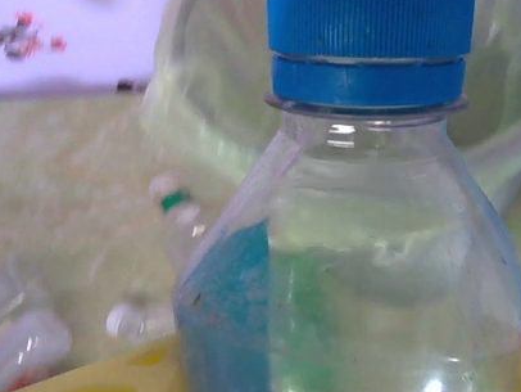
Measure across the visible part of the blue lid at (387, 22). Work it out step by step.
Actual size ≈ 3.0 cm
Edge pixels: (268, 22), (471, 22)
Size in the image = 471 − 268 = 203 px
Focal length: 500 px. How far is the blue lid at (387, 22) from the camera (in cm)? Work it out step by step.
Distance from the camera = focal length × actual size / size in the image = 500 × 3.0 / 203 = 7.4 cm
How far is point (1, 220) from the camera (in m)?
0.607
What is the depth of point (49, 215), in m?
0.601
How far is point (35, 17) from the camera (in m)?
0.615
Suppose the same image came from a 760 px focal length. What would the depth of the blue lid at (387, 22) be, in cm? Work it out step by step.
Distance from the camera = focal length × actual size / size in the image = 760 × 3.0 / 203 = 11.2 cm
